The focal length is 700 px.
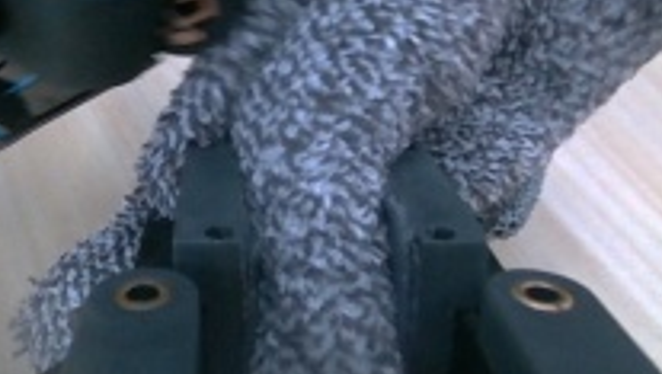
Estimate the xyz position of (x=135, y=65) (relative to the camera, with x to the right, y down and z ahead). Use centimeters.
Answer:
(-2.6, -1.6, 8.9)

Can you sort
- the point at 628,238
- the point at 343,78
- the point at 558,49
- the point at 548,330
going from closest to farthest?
the point at 548,330
the point at 343,78
the point at 558,49
the point at 628,238

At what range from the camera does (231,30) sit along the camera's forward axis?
95 mm

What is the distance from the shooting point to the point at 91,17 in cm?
7.7

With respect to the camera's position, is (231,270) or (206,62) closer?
(231,270)

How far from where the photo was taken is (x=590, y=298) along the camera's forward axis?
0.074 meters

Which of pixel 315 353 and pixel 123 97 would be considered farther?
pixel 123 97

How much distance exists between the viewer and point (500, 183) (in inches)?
4.47

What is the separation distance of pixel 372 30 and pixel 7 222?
0.177 metres

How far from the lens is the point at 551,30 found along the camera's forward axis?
11.9 centimetres

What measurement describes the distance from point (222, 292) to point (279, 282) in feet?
0.035

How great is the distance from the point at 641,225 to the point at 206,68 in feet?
0.501

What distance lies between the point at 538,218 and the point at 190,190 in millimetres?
146

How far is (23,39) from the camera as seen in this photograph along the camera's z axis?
0.269 feet

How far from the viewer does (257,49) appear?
0.095 m

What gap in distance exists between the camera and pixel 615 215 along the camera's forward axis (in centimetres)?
20.8

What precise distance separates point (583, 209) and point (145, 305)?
16.8 centimetres

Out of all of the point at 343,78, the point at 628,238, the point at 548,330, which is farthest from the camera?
the point at 628,238

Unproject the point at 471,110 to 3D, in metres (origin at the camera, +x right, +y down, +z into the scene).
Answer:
(0.023, -0.013, 0.119)

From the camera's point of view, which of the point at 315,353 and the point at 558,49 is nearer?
the point at 315,353

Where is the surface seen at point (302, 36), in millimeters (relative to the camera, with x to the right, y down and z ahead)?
(-4, -20, 92)

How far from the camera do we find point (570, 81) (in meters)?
0.122
